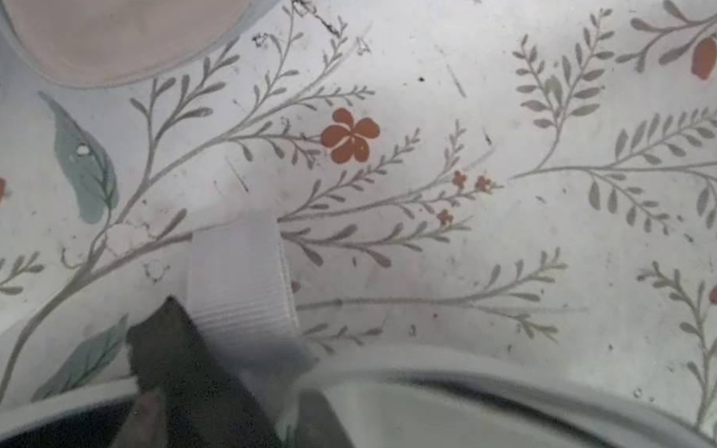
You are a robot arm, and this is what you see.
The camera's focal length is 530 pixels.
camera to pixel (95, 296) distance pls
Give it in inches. approx. 4.8 inches
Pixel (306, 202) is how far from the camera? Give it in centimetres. approx. 13.5 centimetres
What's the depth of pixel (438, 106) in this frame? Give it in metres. approx. 0.142 metres
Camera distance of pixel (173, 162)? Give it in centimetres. approx. 12.4 centimetres
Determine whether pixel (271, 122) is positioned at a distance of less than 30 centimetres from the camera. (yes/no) yes
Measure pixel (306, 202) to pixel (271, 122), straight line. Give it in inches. approx. 0.8 inches
